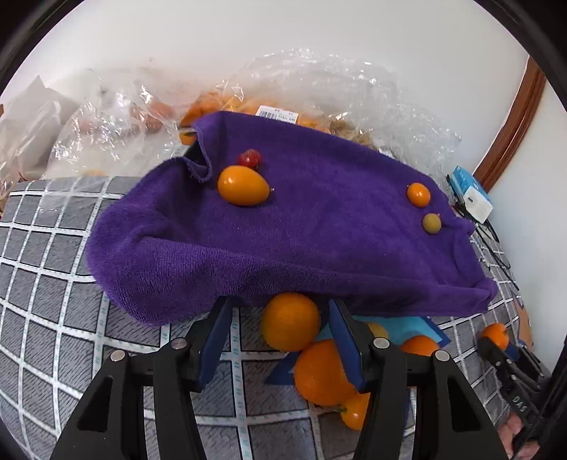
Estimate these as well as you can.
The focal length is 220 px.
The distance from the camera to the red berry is 0.191 metres.
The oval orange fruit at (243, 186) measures 0.042 metres across.
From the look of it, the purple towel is 0.179 metres from the camera.
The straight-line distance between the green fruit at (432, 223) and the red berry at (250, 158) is 0.221 metres.
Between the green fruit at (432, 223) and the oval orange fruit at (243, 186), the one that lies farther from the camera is the green fruit.
